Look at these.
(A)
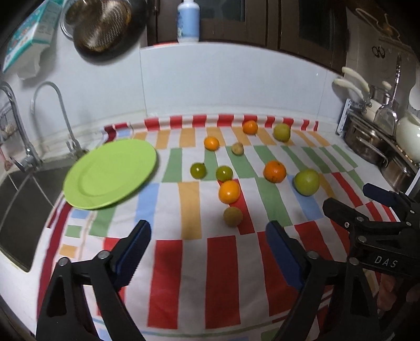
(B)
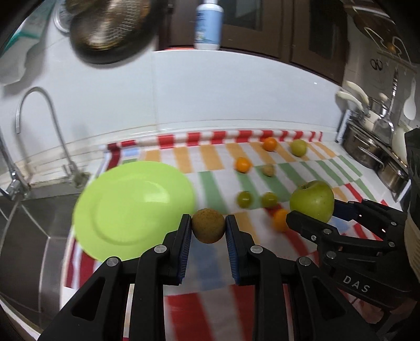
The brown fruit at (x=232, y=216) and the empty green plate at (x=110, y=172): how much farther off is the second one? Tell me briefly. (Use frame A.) Close to 8.4 cm.
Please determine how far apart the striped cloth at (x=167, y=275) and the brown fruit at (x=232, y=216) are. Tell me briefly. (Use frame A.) I'd say 11.2 cm.
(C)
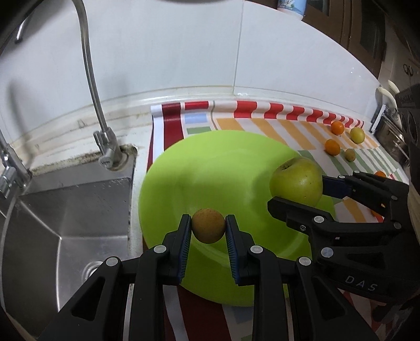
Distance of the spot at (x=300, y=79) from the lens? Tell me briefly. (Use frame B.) About 36.2 cm.
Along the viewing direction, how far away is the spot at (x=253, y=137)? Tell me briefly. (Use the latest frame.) Estimated at 22.7 cm.
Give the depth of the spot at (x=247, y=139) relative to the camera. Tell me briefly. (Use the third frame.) Somewhere near 22.5 cm.
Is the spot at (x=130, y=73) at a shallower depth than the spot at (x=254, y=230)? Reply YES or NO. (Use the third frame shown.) NO
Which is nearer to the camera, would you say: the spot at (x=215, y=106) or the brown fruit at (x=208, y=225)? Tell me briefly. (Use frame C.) The brown fruit at (x=208, y=225) sits closer.
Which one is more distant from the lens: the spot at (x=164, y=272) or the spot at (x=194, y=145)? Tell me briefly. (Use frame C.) The farther one is the spot at (x=194, y=145).
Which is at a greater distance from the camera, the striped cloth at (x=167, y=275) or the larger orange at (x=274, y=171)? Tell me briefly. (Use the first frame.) The larger orange, it's more distant.
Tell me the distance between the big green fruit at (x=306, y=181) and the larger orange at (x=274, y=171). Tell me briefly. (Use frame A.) They're about 6.1 cm apart.
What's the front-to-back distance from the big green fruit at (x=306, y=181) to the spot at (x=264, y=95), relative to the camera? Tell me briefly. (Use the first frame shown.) By about 18.4 cm.
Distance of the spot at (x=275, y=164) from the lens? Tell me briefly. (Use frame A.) Depth: 26.8 cm.
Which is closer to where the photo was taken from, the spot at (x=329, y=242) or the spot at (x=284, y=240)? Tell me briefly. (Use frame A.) The spot at (x=284, y=240) is nearer.
